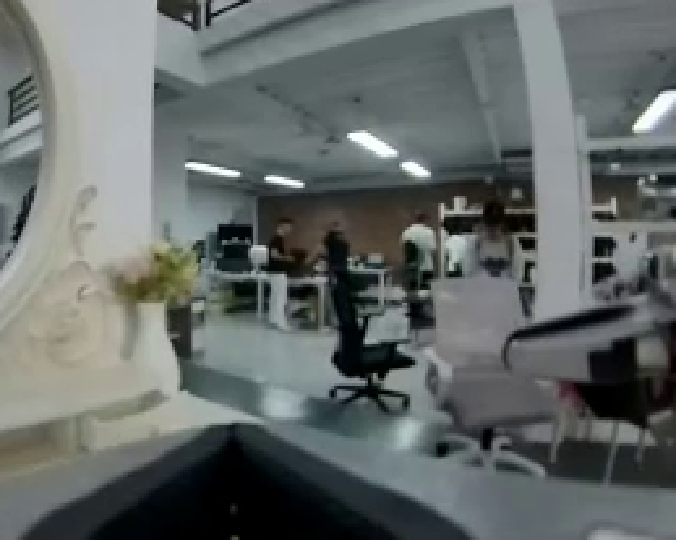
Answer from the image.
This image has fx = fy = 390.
Between point x=343, y=95 and point x=473, y=168, which is further from where the shot was taken?
Point x=473, y=168.
Okay, point x=92, y=233 versus point x=544, y=225: which one's closer to the camera?
Point x=92, y=233.
From this vantage point, how far off is point x=317, y=236, in meters?
About 5.01 m.
For point x=471, y=92 and point x=225, y=76, whose distance to the camera is larger?
Point x=471, y=92.
Please estimate how far point x=473, y=168 lies from point x=92, y=233. Report lengths in meters.
About 5.95 m.
